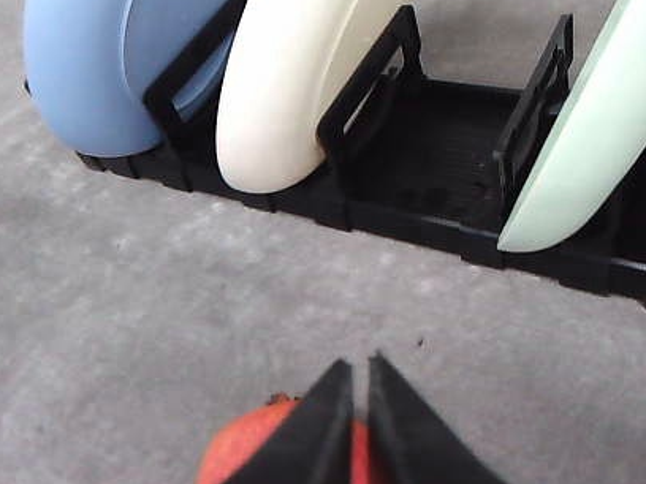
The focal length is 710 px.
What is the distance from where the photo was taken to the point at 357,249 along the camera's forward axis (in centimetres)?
39.9

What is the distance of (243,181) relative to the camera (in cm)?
35.7

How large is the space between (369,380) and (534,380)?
0.735 ft

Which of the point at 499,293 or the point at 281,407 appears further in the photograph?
the point at 499,293

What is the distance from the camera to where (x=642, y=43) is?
0.680 feet

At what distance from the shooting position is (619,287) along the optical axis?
0.327 metres

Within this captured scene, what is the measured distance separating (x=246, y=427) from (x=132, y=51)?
22.7 centimetres

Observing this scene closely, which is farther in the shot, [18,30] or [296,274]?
[18,30]

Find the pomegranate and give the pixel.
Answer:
(236,453)

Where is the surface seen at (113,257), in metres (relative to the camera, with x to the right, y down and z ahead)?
(-0.130, 0.009, 0.455)

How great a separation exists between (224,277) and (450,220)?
0.136 metres

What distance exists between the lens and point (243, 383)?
365mm

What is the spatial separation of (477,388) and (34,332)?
0.860 ft

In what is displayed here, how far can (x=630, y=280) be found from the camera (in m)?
0.321

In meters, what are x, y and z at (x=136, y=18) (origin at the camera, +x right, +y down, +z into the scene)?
(-0.100, -0.121, 0.387)

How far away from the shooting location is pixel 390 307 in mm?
367

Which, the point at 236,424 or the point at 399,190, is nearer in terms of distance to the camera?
the point at 236,424

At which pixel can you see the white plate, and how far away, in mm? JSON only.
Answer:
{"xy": [322, 24], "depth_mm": 296}

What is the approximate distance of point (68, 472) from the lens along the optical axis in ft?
1.193
